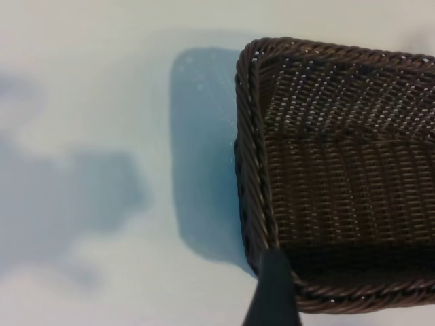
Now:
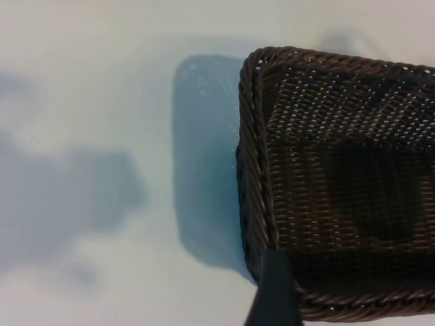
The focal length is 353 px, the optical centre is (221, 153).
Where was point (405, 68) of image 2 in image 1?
[403, 57]
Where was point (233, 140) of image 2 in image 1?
[231, 134]
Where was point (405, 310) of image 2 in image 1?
[406, 301]
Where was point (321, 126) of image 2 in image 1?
[320, 118]
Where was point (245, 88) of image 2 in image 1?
[241, 80]
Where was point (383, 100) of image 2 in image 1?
[381, 90]
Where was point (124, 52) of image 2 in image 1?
[120, 48]
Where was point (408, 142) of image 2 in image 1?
[408, 133]
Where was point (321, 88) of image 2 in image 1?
[319, 79]
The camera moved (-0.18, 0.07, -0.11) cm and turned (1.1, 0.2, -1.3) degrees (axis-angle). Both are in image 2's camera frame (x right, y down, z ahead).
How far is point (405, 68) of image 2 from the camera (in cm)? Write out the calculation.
Same point in image 1: (403, 57)
Lens distortion: small
Without the rotation = (403, 57) rotated by (-1.1, -0.2, 1.3) degrees = (403, 69)
Shift in x = 403 - 405 = -2 px, too small to triangulate
Estimated depth ≈ 22.8 cm
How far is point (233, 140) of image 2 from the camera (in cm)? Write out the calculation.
Same point in image 1: (231, 134)
Lens distortion: small
Without the rotation = (231, 134) rotated by (-1.1, -0.2, 1.3) degrees = (230, 141)
Shift in x = 230 - 233 = -3 px, too small to triangulate
Estimated depth ≈ 25.3 cm
